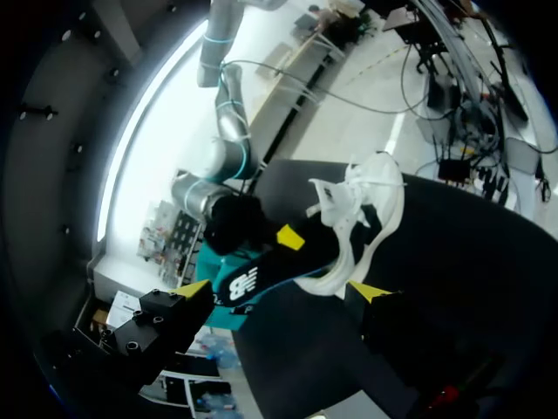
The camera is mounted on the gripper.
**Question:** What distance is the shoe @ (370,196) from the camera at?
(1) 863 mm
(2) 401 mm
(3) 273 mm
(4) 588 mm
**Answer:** (3)

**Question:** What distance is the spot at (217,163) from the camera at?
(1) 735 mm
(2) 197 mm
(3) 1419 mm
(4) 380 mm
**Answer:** (4)

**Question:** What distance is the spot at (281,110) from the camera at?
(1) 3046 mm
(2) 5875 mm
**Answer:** (1)

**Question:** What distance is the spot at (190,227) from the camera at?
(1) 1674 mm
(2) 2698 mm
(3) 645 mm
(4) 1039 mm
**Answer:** (2)

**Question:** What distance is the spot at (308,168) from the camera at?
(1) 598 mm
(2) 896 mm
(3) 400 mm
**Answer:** (1)

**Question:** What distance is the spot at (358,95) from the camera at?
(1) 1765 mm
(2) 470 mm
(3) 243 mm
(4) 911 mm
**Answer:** (1)

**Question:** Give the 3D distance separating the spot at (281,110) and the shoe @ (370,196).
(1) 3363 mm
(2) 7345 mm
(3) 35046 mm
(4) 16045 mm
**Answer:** (1)

